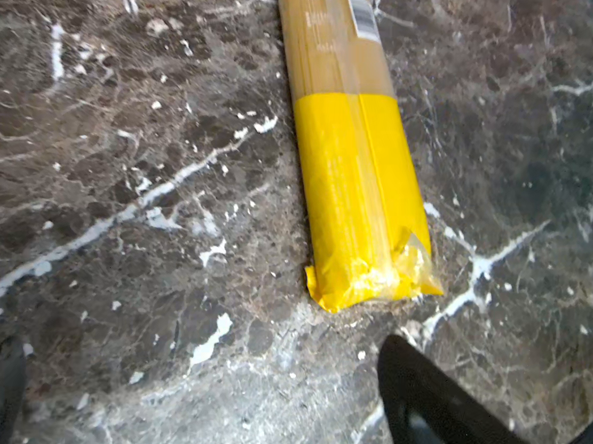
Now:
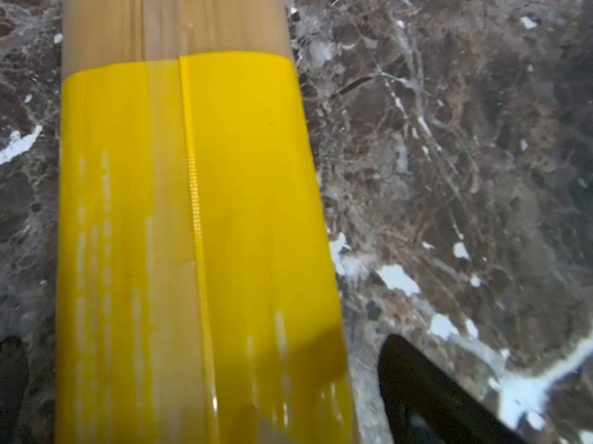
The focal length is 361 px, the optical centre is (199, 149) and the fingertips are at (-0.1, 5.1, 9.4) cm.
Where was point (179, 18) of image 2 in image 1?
[354, 77]
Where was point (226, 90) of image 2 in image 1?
[377, 111]
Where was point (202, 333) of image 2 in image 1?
[382, 201]
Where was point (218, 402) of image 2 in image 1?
[391, 224]
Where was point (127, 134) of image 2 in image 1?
[341, 123]
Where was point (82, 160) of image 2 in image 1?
[322, 131]
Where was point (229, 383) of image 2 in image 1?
[394, 218]
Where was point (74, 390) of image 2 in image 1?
[336, 217]
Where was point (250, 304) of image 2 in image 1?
[397, 193]
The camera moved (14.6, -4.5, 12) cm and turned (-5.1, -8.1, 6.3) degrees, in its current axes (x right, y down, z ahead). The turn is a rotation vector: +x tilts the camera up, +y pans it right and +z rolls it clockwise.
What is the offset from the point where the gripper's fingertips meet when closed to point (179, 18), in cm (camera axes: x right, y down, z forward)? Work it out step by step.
Match in image 1: (354, 77)
Lens distortion: small
With the camera's turn undone = (354, 77) rotated by (5.1, 8.1, -6.3) degrees = (412, 15)
Parallax in x = 412 - 179 = 233 px
Pixels from centre = 412 - 199 = 213 px
Depth = (focal length * move right - pixels from centre * move ahead) / parallax = (361 * 14.6 - 213 * 12) / 233 = (5270.6 - 2556) / 233 = 2714.6 / 233 = 11.7 cm
Right of the camera ≈ -0.6 cm
Down from the camera ≈ -3.9 cm
Offset = (right, down, depth) - fingertips = (-0.6, -3.9, 11.7) - (-0.1, 5.1, 9.4) = (-0.5, -9.0, 2.3) cm
Would the fingertips close on that exact spot? no
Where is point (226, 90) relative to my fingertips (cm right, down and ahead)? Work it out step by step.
Match in image 1: (377, 111)
Lens distortion: small
With the camera's turn undone = (377, 111) rotated by (5.1, 8.1, -6.3) degrees = (442, 49)
Parallax in x = 442 - 226 = 216 px
Pixels from centre = 442 - 199 = 243 px
Depth = (focal length * move right - pixels from centre * move ahead) / parallax = (361 * 14.6 - 243 * 12) / 216 = (5270.6 - 2916) / 216 = 2354.6 / 216 = 10.9 cm
Right of the camera = (x - centre x) * depth / focal length = (226 - 199) * 10.9 / 361 = 0.8 cm
Down from the camera = (y - centre y) * depth / focal length = (90 - 149) * 10.9 / 361 = -1.8 cm
Offset = (right, down, depth) - fingertips = (0.8, -1.8, 10.9) - (-0.1, 5.1, 9.4) = (0.9, -6.9, 1.5) cm
Would the fingertips close on that exact spot? no
